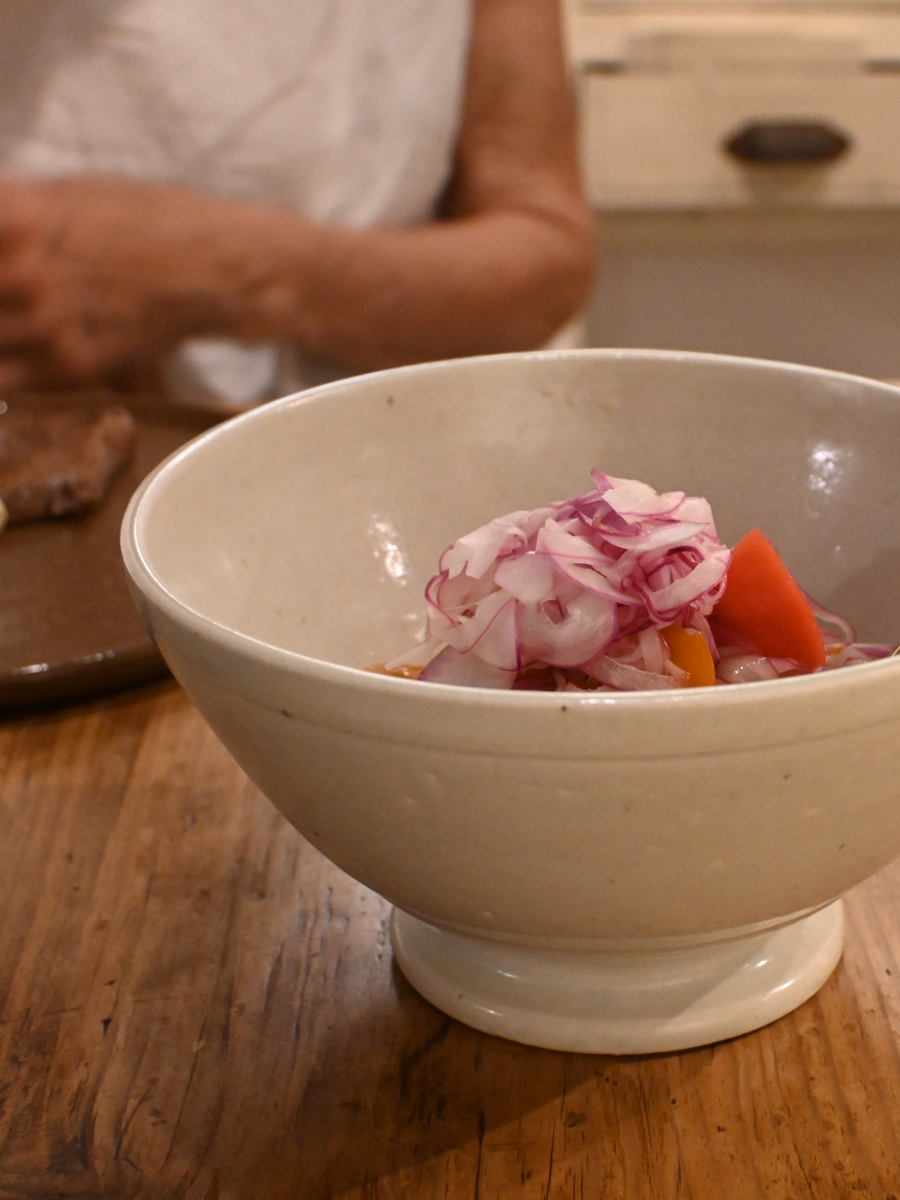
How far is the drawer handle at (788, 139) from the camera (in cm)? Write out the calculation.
Edge pixels: (724, 142), (850, 142)
Physical size: about 8.6 cm
Apparent size = 850 - 724 = 126 px
Focal length: about 2250 px
Distance from the camera = focal length * physical size / apparent size = 2250 * 8.6 / 126 = 153.6 cm
